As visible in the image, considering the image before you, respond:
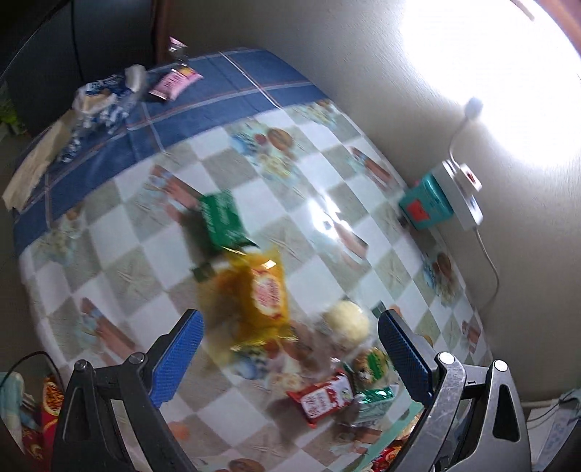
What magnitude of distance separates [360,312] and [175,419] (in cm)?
26.1

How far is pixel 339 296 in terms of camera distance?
0.290 m

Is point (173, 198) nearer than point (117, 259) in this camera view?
No

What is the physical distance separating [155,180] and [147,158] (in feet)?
0.150

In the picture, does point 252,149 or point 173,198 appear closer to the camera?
point 173,198

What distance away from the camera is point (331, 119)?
394mm

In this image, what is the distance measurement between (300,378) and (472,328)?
430 millimetres

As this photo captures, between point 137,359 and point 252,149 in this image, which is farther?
point 252,149

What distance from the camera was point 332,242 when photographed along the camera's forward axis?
31.0cm

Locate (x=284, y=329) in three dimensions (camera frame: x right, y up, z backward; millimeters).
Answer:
(-7, -96, -255)

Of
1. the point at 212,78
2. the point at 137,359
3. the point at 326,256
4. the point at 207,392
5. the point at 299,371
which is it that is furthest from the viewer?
the point at 212,78

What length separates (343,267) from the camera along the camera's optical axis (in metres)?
0.304

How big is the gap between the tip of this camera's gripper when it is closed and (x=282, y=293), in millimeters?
103

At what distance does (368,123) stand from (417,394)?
0.479 meters

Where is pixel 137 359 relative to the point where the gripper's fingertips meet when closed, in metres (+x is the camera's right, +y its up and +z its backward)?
(-0.058, -0.007, 0.068)

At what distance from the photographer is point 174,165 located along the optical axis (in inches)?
10.55

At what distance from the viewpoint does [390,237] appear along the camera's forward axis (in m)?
0.350

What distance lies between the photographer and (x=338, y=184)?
346 millimetres

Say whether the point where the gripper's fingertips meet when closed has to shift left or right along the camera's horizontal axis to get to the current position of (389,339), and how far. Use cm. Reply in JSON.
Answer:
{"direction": "right", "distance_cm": 4.9}

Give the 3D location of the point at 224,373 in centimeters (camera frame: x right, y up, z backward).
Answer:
(-7.4, -14.1, -21.8)

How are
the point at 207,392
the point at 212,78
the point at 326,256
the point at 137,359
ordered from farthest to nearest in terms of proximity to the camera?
1. the point at 212,78
2. the point at 326,256
3. the point at 207,392
4. the point at 137,359

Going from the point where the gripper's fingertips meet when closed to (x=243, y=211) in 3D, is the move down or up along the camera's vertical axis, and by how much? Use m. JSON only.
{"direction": "up", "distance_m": 0.084}

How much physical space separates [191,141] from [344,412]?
17.47 inches

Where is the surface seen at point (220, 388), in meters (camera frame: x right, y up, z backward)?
(-0.079, -0.159, -0.211)

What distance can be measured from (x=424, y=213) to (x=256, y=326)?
0.331 m

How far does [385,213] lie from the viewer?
36.2 cm

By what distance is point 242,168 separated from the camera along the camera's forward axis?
30.0cm
